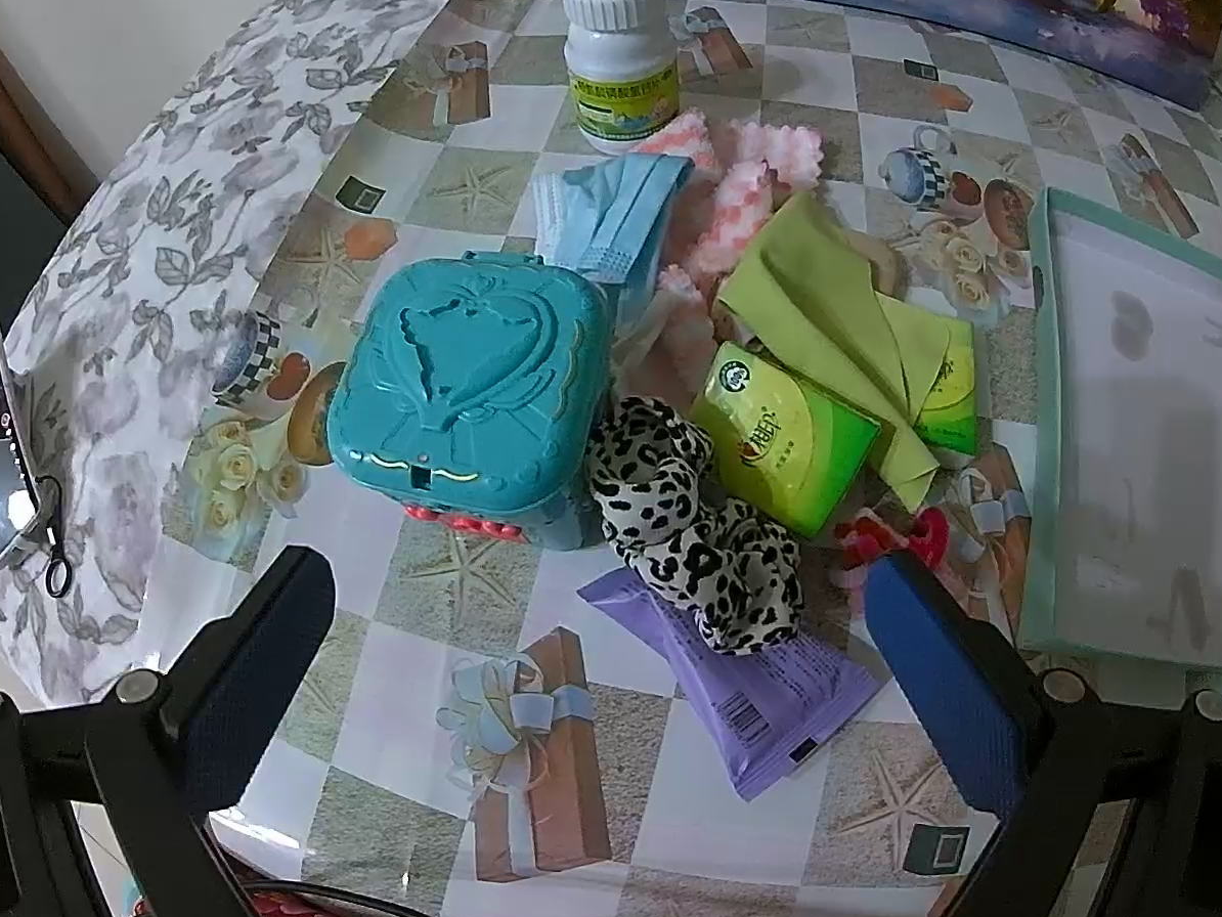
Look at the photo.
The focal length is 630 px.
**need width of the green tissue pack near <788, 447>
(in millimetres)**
62 millimetres

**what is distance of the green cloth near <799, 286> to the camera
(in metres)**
0.243 metres

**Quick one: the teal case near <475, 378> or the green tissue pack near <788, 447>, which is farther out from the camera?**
the green tissue pack

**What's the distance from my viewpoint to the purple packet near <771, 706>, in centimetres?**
18.2 centimetres

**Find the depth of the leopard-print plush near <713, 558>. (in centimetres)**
17.1 centimetres

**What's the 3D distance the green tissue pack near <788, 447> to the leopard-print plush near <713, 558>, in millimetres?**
57 millimetres

